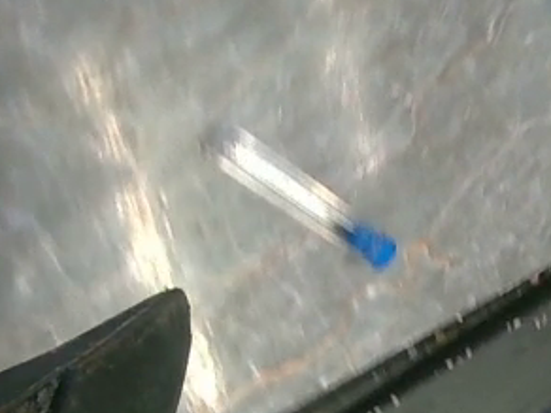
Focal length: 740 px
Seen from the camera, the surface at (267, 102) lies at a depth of 10.4 in.
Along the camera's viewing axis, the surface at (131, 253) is 9.8 in out.
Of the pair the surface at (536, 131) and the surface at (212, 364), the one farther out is the surface at (536, 131).
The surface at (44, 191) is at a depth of 9.2 in.
